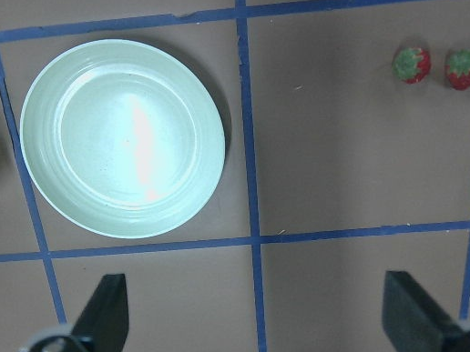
How much up or down, in tool terms, separates the jaws' aim from the strawberry at (x=464, y=65)? Round it. Use a full sentence.
The TCP, moving up or down in the tool frame to center on the strawberry at (x=464, y=65), needs to go 9cm up.
The strawberry at (x=464, y=65): how far in front of the fingers, along the direction the hand points? Round it. Use a full sentence.
Ignoring sideways offset, the strawberry at (x=464, y=65) is ahead of the fingertips along the tool axis by 25cm.
Should the jaws be shifted right to match up with the mint-green plate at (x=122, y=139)?
no
What lateral offset separates the strawberry at (x=464, y=65) from the gripper's fingertips? Round it. Use a full sentence.
Centering the tool tip on the strawberry at (x=464, y=65) calls for a sideways translation of 20cm right.
Should the gripper go up or down in the onboard camera view so it's aimed squarely at the mint-green plate? Use a full sentence.
As shown by the wrist cam, the gripper reaches the mint-green plate in aim by moving up.
From where this photo was taken, how far away is the mint-green plate? Round it. Tell me briefly.
The mint-green plate is at a depth of 43cm.
